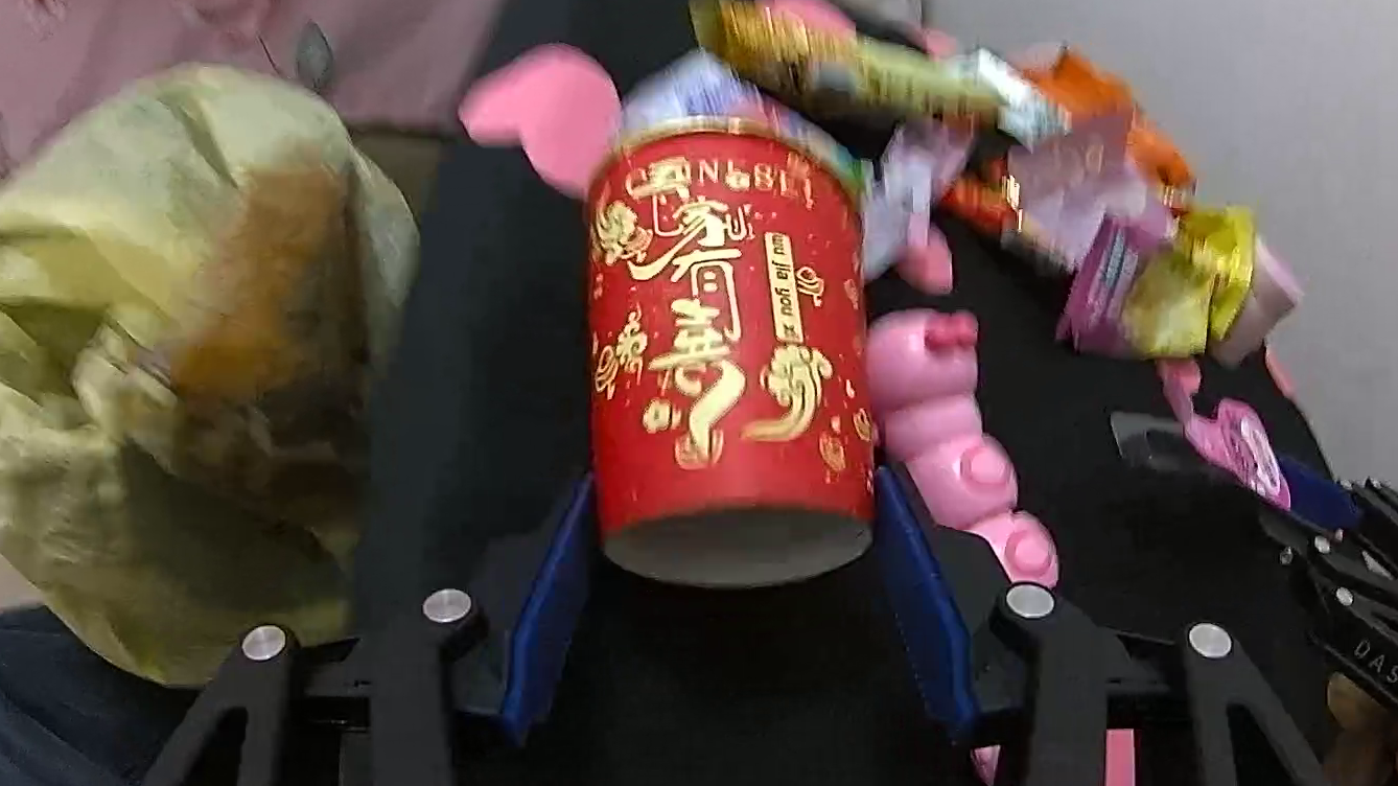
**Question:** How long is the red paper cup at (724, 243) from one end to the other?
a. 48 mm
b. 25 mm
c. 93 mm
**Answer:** c. 93 mm

